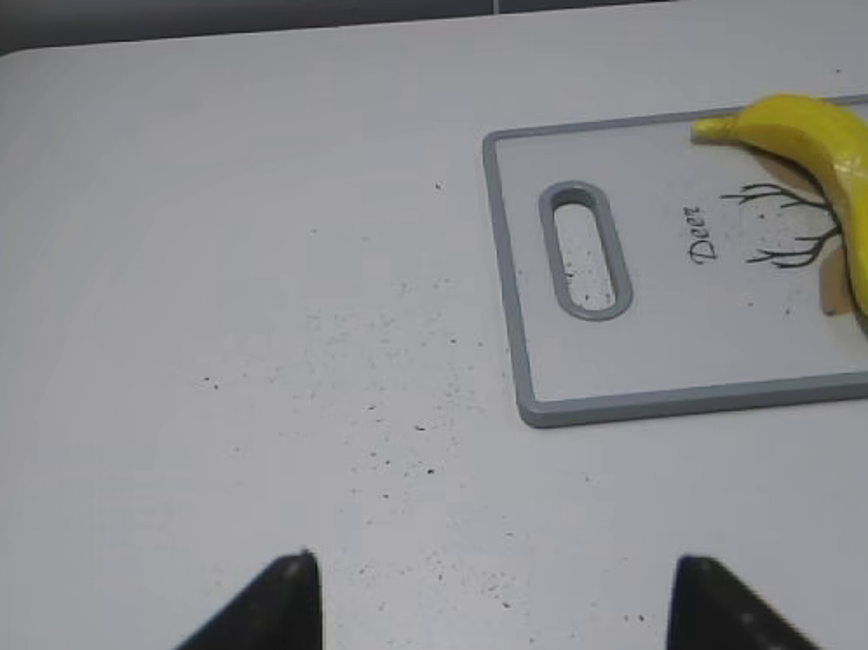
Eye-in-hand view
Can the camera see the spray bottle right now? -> no
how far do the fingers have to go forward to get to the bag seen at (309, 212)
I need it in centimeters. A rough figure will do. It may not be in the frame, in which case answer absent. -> absent
